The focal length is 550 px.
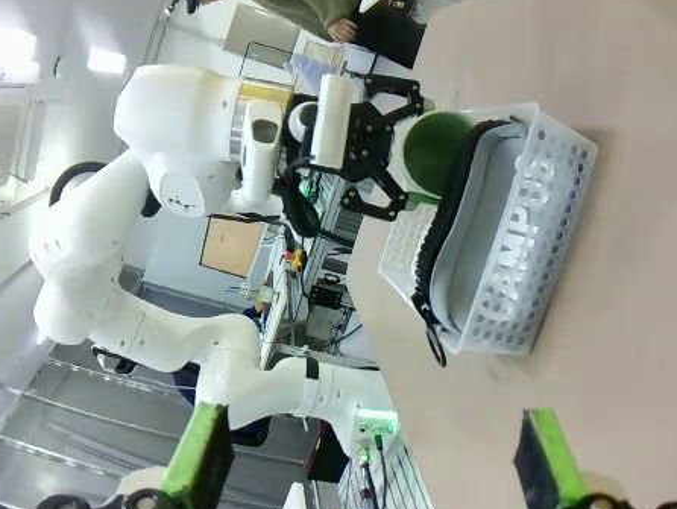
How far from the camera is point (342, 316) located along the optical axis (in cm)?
248.9

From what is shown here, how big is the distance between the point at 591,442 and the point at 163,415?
3.33 m

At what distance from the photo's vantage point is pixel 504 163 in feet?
1.47

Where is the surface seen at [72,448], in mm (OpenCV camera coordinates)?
(-1538, 1125, 2786)

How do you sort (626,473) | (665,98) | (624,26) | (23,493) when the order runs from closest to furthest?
(626,473), (665,98), (624,26), (23,493)

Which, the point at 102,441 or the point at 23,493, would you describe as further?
the point at 102,441

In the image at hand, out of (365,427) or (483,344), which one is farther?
(365,427)

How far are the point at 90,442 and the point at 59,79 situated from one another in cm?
221.4

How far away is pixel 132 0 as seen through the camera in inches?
148.75

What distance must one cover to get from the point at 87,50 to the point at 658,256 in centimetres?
377.4

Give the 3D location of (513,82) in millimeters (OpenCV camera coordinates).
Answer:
(208, -203, 608)

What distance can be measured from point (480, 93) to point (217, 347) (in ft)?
2.00

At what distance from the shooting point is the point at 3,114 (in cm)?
242.7

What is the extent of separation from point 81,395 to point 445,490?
10.831 feet

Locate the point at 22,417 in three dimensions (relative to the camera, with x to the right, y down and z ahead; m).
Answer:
(-1.932, 0.997, 2.874)

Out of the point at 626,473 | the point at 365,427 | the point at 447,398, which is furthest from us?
the point at 365,427

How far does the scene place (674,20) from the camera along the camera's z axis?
13.51 inches

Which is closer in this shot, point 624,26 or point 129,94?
point 624,26

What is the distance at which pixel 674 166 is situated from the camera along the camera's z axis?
0.33 m

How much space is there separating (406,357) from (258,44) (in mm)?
4393

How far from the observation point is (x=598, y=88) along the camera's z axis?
435 millimetres

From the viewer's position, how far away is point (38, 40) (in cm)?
256.3

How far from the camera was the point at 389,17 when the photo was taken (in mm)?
1851
